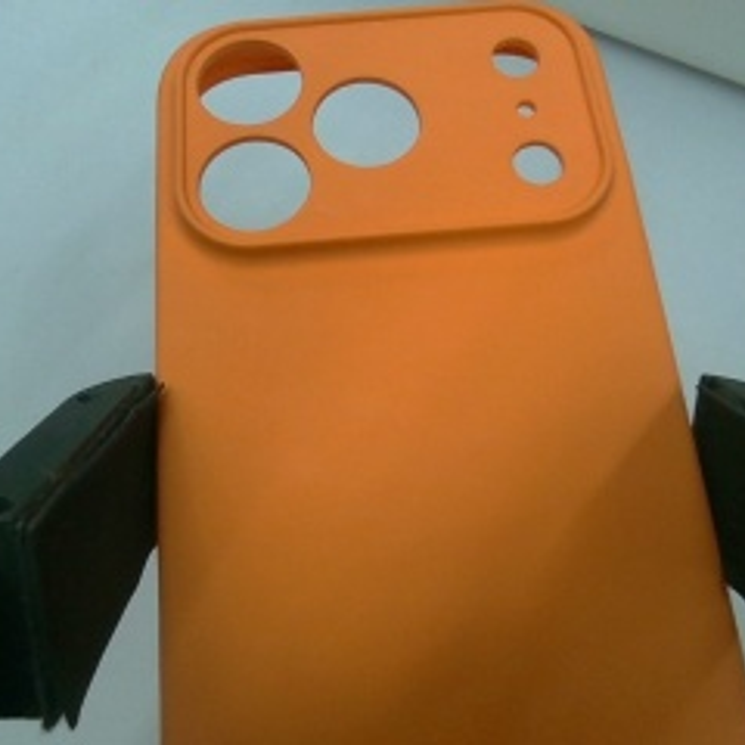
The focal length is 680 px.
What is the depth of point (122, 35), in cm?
23.0
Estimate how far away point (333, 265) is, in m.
0.09
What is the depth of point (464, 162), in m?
0.10
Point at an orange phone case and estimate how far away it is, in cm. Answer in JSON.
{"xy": [439, 566], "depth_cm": 8.1}
